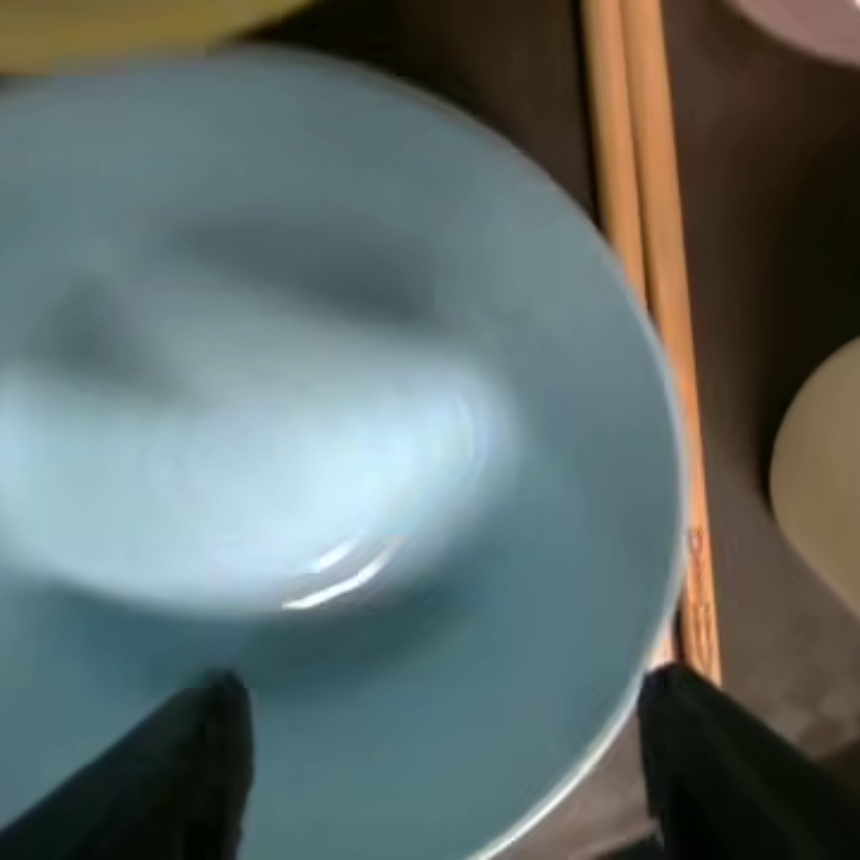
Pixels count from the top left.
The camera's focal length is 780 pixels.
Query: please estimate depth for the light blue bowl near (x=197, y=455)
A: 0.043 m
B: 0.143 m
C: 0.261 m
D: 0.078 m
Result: B
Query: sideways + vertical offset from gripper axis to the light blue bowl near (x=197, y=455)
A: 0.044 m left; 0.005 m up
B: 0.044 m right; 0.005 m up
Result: A
